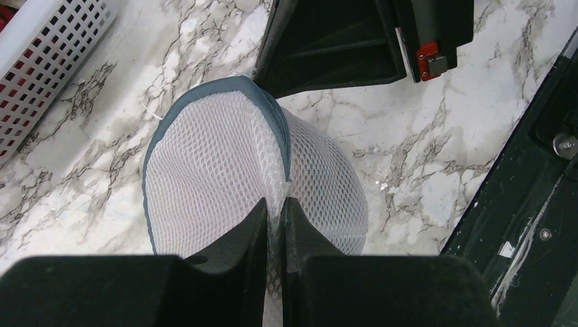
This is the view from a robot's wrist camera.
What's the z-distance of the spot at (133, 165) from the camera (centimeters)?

28.2 centimeters

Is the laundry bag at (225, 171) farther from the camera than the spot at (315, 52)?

yep

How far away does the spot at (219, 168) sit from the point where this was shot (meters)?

0.166 meters

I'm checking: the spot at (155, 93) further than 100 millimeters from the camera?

yep

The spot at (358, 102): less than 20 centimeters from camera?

nope

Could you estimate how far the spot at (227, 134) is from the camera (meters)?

0.164 meters

